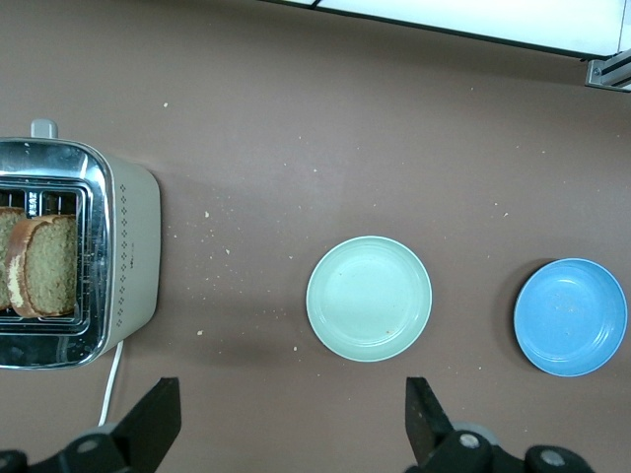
distance the spot at 303,449 and the spot at 416,264
[millimeters] Tell me briefly. ~352 millimetres
What's the distance from my viewpoint to the spot at 347,108 in millimeters? Tell me briefly. Maybe 601 millimetres.
Depth reading at the spot at 416,264 in millimeters? Tell me briefly. About 603 millimetres.
For the log: distance between the spot at 158,59 and the spot at 347,108 in millimeters? Tell me briefly. Estimated: 297 millimetres.
From the camera, how far is the spot at 373,137 in millimeters? Tell me briefly. Roughly 607 millimetres from the viewpoint.
Are the camera and the spot at 303,449 separated by more than 900 millimetres? No
Find out if the spot at 48,378 is farther than 400 millimetres from the camera Yes
Judging from the image, how far is the spot at 588,92 from the spot at 373,137 in millimeters? Tell me briefly. 375 millimetres or so.
